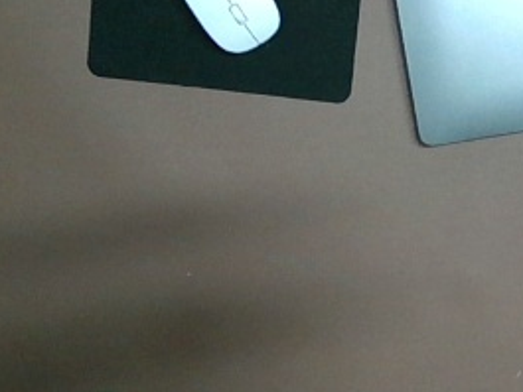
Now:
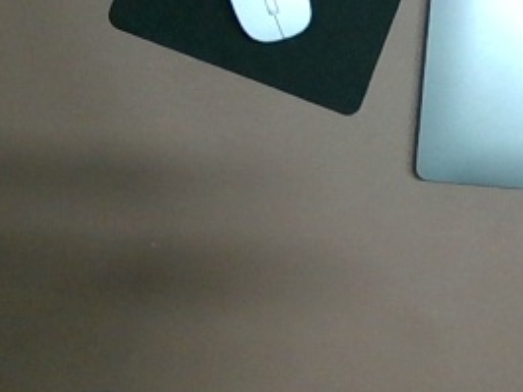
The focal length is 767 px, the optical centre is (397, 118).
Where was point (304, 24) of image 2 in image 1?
[276, 25]
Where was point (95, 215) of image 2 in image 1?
[126, 261]
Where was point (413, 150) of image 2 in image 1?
[413, 121]
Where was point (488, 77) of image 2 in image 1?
[467, 30]
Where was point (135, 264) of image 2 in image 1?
[176, 298]
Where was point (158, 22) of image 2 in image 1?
[137, 60]
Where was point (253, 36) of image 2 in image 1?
[230, 49]
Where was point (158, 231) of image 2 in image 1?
[190, 260]
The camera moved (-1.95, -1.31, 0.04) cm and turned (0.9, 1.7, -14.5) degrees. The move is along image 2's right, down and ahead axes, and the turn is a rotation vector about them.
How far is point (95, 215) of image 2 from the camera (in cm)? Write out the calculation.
In image 1: (126, 261)
Lens distortion: small
Without the rotation = (126, 261) rotated by (-0.9, -1.7, 14.5) degrees = (70, 199)
Disparity in x = 70 − 95 = -25 px
Pixels from centre = 70 − 397 = -327 px
Depth = (focal length × move right − pixels from centre × move ahead) / disparity = (767 × (-1.95) − (-327) × 0.04) / (-25) = (-1495.65 − (-13.08)) / (-25) = -1482.57 / (-25) = 59.3 cm
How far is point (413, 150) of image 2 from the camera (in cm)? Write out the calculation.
In image 1: (413, 121)
Lens distortion: small
Without the rotation = (413, 121) rotated by (-0.9, -1.7, 14.5) degrees = (388, 134)
Disparity in x = 388 − 413 = -25 px
Pixels from centre = 388 − 397 = -9 px
Depth = (focal length × move right − pixels from centre × move ahead) / disparity = (767 × (-1.95) − (-9) × 0.04) / (-25) = (-1495.65 − (-0.36)) / (-25) = -1495.29 / (-25) = 59.8 cm
